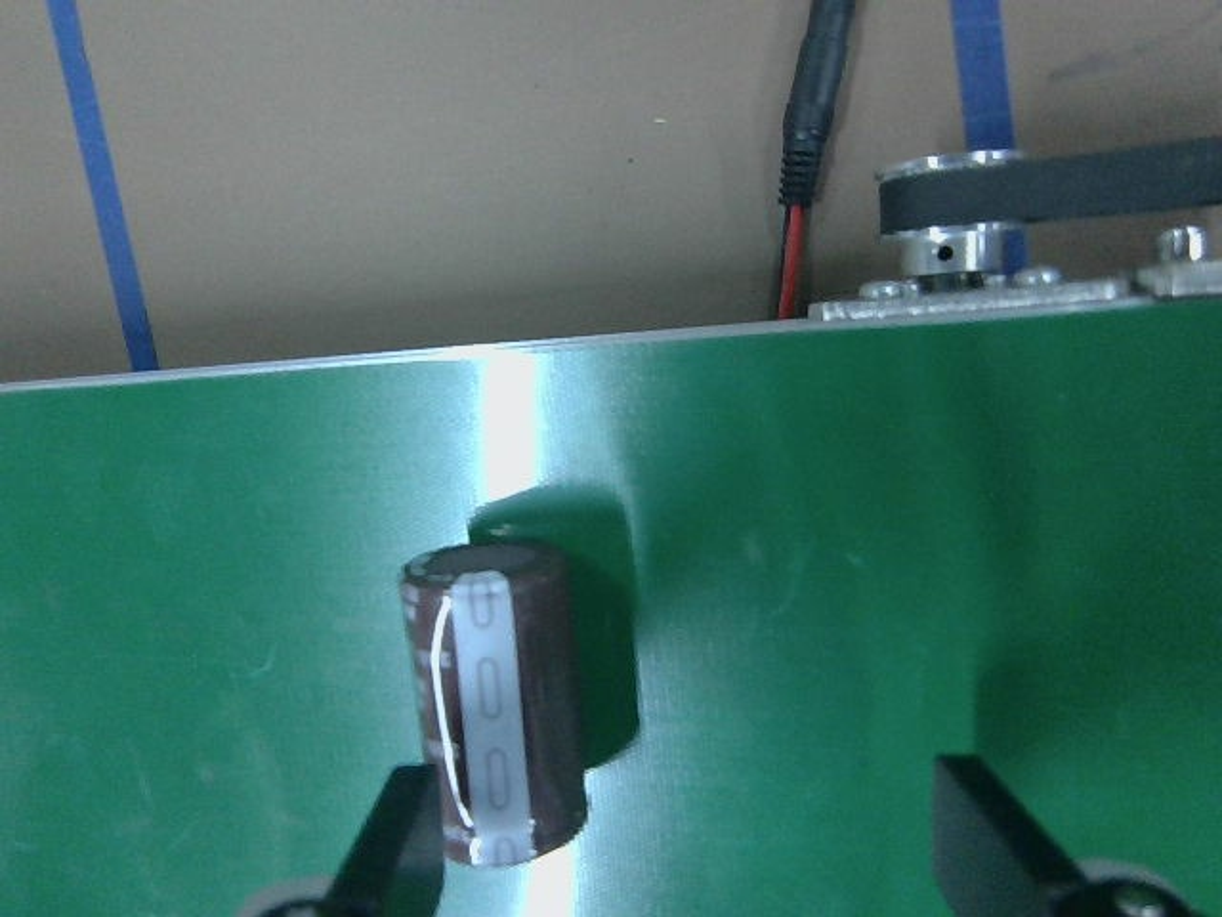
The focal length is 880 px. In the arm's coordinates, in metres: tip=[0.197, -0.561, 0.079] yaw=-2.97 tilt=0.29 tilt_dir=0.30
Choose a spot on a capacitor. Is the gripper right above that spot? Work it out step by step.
Capacitor: at (489, 629)
Where the gripper would land: (696, 752)
Offset right in the picture ≈ -0.030 m
Offset up in the picture ≈ 0.031 m
Picture right, in the arm's axes = (cos(yaw), sin(yaw)) = (cos(-2.97), sin(-2.97)) = (-0.985, -0.171)
Picture up, in the arm's axes = (-sin(yaw), cos(yaw)) = (0.171, -0.985)
Move = offset right × picture right + offset up × picture up = -0.030 × (-0.985, -0.171) + 0.031 × (0.171, -0.985) = (0.035, -0.025) m
Goal = tip + move = (0.197, -0.561) + (0.035, -0.025) = (0.232, -0.586) m
Length of the move = √(0.035² + (-0.025)²) = 0.043 m
Lined up (within 0.02 m)? 0.043 ≥ 0.02, so no
